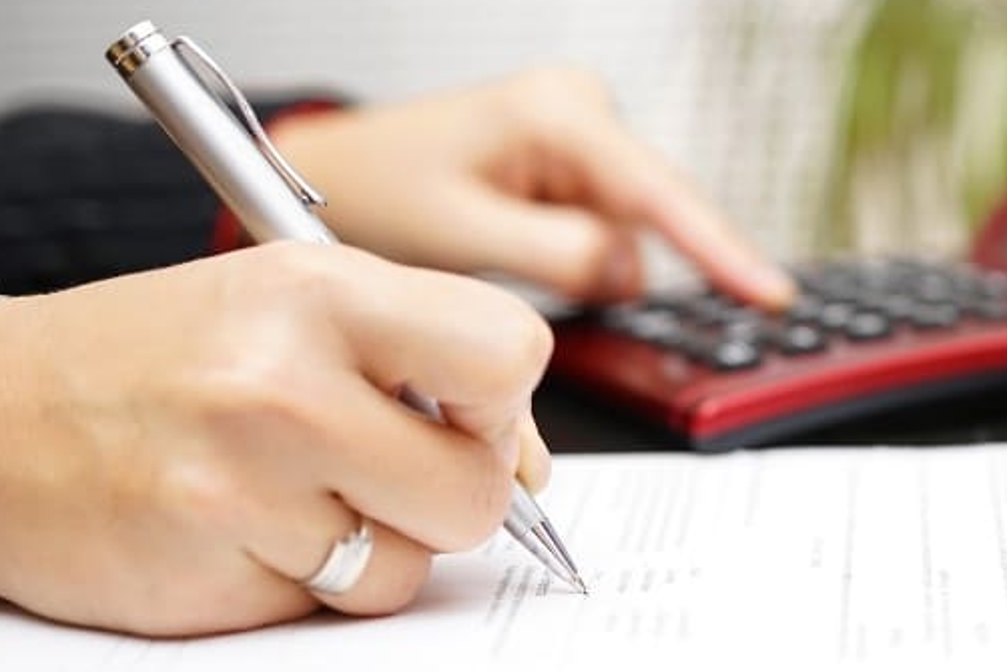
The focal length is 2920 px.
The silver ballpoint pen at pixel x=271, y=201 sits 21.1 inches from the camera.
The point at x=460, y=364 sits 19.4 inches from the camera.
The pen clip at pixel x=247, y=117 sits 21.3 inches from the camera.
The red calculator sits 26.8 inches from the camera.
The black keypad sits 27.3 inches from the camera.
